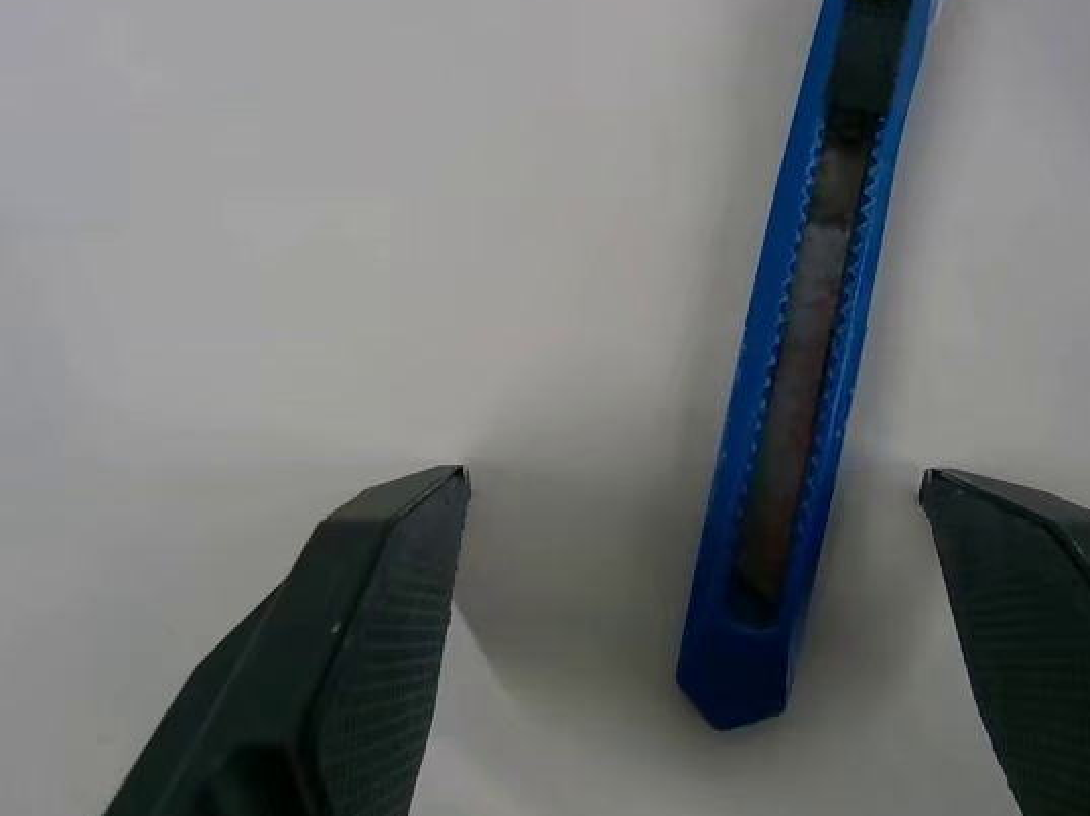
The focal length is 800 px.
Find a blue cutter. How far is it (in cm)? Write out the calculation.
Pixel: (804, 327)
Endpoints: (747, 316), (864, 340)
Size in the image = sqrt((864 - 747)**2 + (340 - 316)**2) = 119 px
True size ~ 1.5 cm
Depth = focal length * true size / size in the image = 800 * 1.5 / 119 = 10.1 cm
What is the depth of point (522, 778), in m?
0.10
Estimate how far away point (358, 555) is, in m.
0.07
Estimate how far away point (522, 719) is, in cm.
10.3
